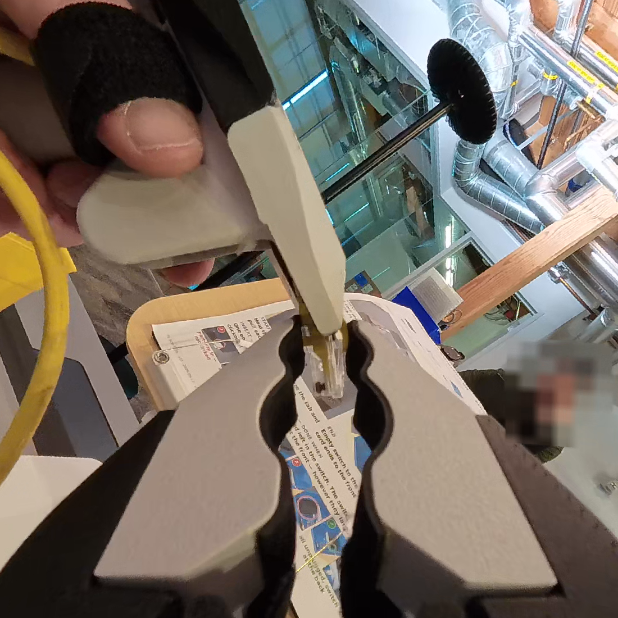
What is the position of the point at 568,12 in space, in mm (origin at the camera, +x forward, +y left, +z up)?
(2795, -1480, 1634)

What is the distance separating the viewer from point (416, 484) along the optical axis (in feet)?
0.244

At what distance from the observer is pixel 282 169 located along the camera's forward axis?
11.4 centimetres

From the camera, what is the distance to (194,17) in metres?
0.112

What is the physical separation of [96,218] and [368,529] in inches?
3.93

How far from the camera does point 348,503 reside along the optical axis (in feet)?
1.173

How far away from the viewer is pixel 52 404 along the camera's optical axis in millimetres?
497

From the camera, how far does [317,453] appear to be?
38.0 centimetres

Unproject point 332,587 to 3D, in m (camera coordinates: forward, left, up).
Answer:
(0.306, -0.017, -0.208)

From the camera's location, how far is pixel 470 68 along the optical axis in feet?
5.701

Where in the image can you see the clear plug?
(328, 372)

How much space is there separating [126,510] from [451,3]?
381.1 cm

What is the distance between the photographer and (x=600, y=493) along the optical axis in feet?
12.250
